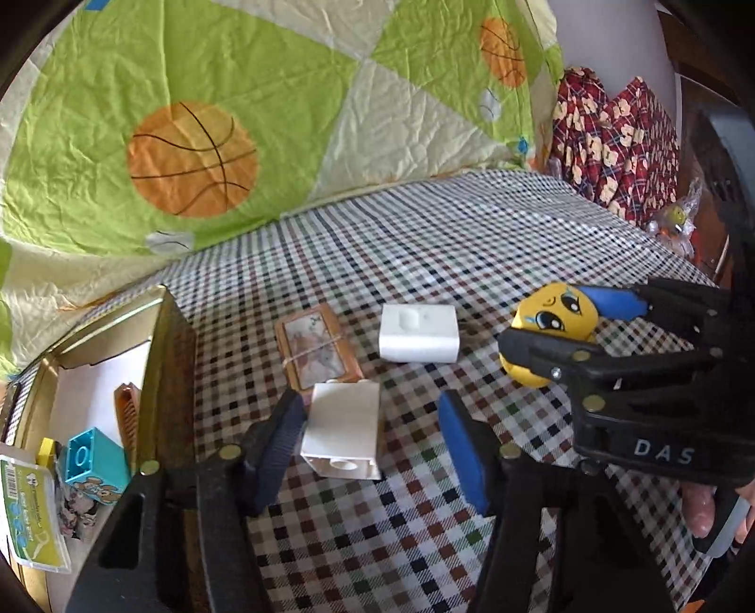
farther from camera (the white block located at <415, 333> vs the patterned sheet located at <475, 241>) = The patterned sheet.
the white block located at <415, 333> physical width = 0.046m.
